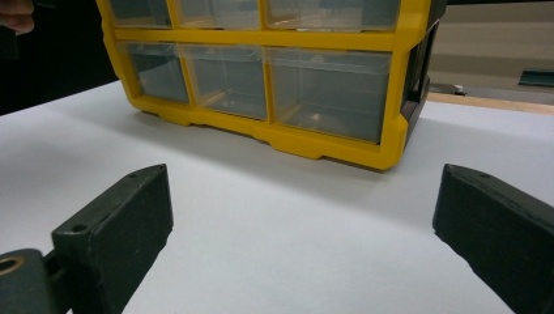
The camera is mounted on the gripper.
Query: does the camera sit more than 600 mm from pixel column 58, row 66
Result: Yes.
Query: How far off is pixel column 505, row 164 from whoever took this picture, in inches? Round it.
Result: The depth is 10 in.
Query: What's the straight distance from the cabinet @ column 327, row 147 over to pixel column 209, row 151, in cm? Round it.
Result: It's about 13 cm.
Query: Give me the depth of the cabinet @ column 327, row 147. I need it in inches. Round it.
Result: Looks like 11 in.
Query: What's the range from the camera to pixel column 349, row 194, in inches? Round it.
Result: Roughly 9 in.
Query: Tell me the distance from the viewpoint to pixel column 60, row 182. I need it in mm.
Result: Roughly 285 mm from the viewpoint.
